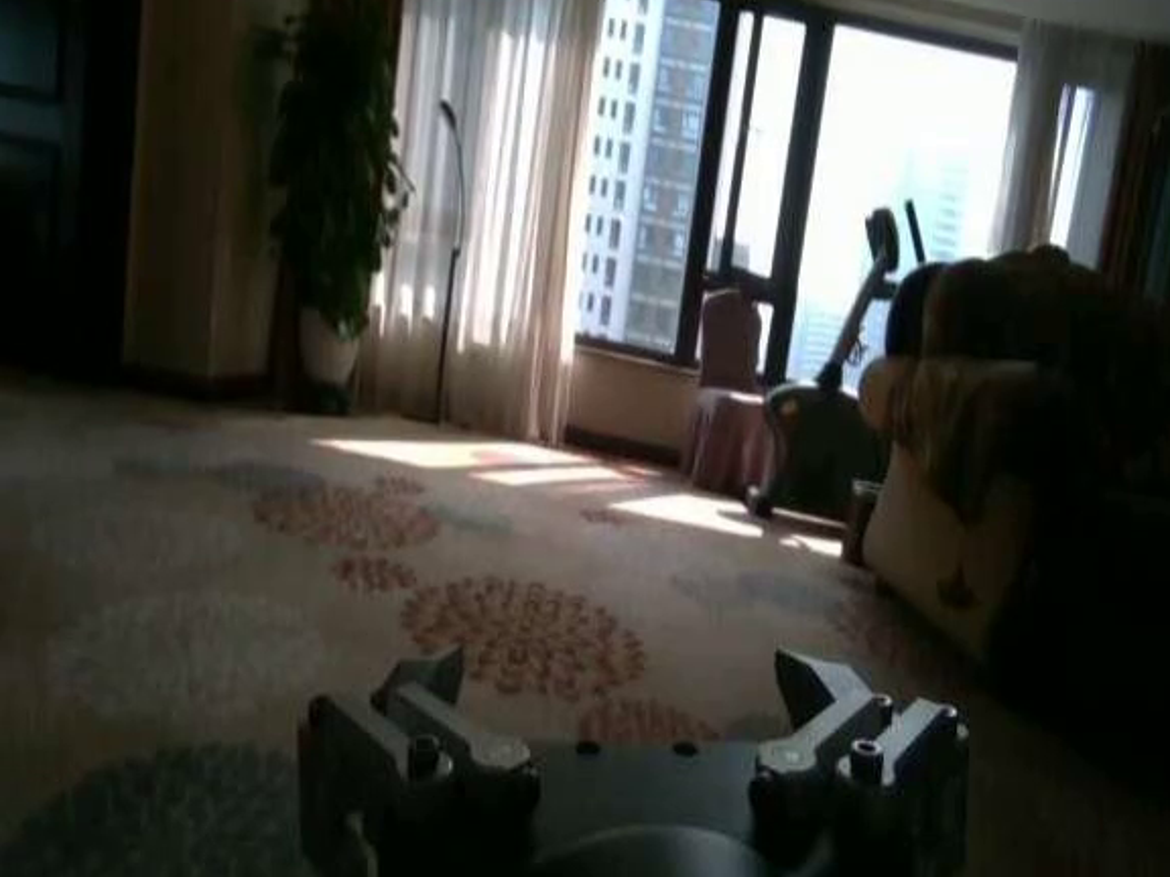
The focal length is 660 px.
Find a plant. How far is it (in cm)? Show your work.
Pixel: (338, 165)
Edge pixels: (271, 175), (405, 175)
Apparent size = 405 − 271 = 134 px
Actual size ≈ 67.3 cm
Distance from the camera = focal length × actual size ÷ apparent size = 660 × 67.3 ÷ 134 = 331.5 cm
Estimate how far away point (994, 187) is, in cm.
420.8
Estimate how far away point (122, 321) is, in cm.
321.6
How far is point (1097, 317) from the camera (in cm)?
220.6
